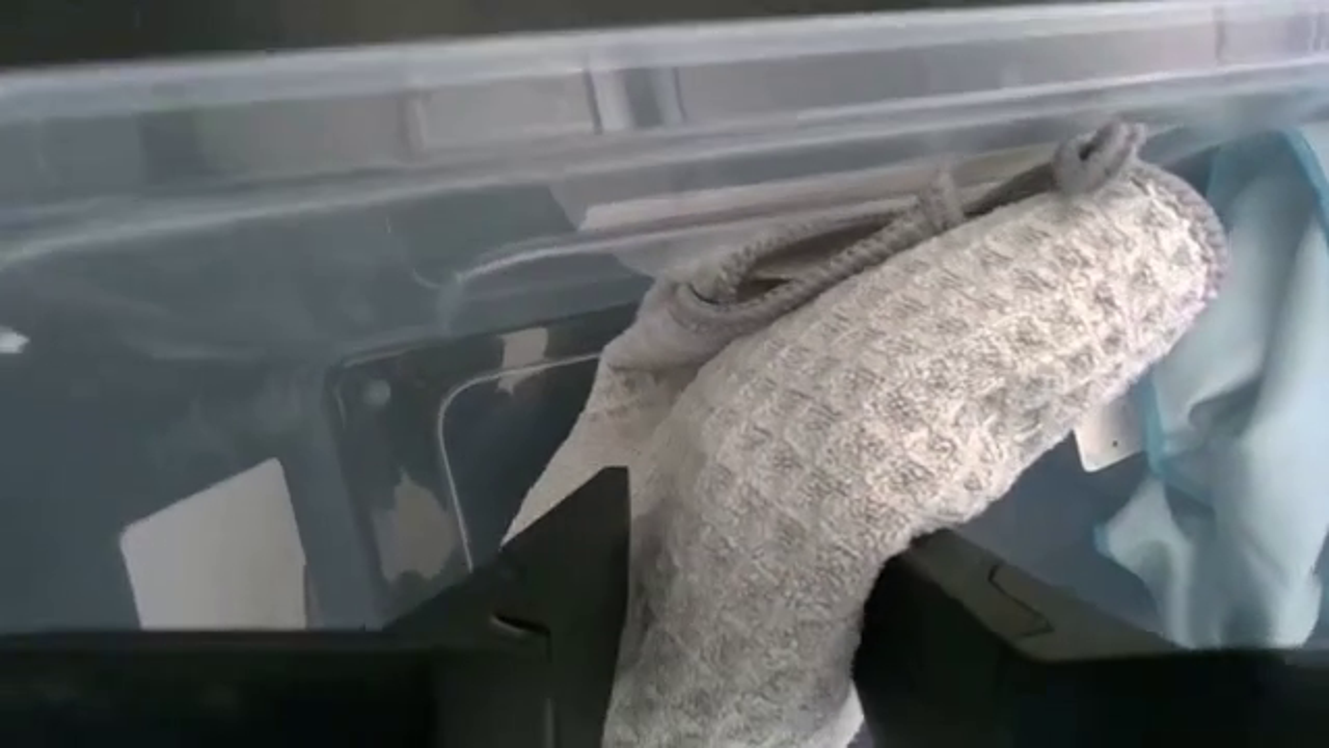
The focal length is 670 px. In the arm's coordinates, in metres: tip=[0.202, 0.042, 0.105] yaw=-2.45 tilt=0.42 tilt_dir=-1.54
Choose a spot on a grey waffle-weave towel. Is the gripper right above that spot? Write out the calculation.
Grey waffle-weave towel: pixel (893, 395)
Spot straight below the gripper: (735, 491)
Offset right in the image: about 0.009 m
Offset up in the image: about 0.017 m
Image right, in the arm's axes = (cos(yaw), sin(yaw)) = (cos(-2.45), sin(-2.45)) = (-0.770, -0.638)
Image up, in the arm's axes = (-sin(yaw), cos(yaw)) = (0.638, -0.770)
Move = offset right * image right + offset up * image up = 0.009 * (-0.770, -0.638) + 0.017 * (0.638, -0.770) = (0.004, -0.019) m
New position = tip + move = (0.202, 0.042) + (0.004, -0.019) = (0.206, 0.023) m
Length of the move = sqrt(0.004^2 + (-0.019)^2) = 0.019 m
Lined up (within 0.02 m)? 0.019 < 0.02, so yes
